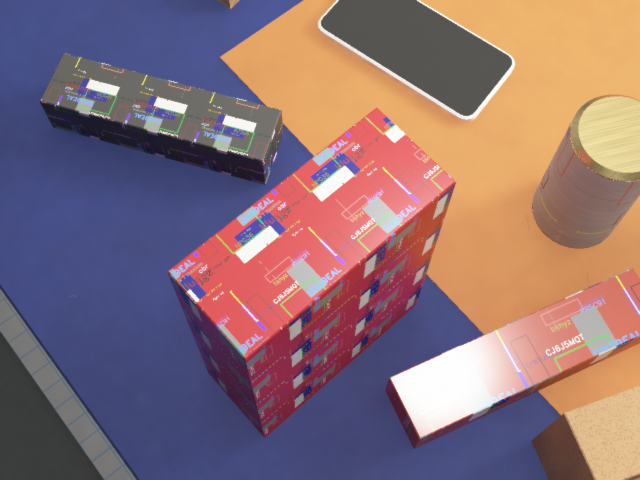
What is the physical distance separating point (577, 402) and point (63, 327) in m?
0.38

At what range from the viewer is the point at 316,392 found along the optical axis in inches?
25.47

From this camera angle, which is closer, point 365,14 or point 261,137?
point 261,137

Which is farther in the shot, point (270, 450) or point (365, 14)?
point (365, 14)

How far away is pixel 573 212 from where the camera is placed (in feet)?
2.11

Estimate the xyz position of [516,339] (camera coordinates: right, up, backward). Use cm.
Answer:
(13.7, -6.9, -62.5)

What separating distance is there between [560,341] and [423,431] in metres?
0.12

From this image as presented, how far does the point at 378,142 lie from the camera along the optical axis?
1.627ft

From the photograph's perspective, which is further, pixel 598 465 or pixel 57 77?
pixel 57 77

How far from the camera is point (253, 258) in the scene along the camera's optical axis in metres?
0.47

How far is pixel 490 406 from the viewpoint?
608mm

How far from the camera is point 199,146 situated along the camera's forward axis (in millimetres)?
685

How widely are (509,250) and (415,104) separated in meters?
0.15

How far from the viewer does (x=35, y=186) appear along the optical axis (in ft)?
2.34

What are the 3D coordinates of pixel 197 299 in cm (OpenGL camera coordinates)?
(-6.3, -3.0, -45.9)

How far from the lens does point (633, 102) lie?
60.4 centimetres

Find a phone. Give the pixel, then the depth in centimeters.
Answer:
[420,52], 75.4 centimeters

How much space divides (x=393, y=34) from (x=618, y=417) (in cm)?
37.2
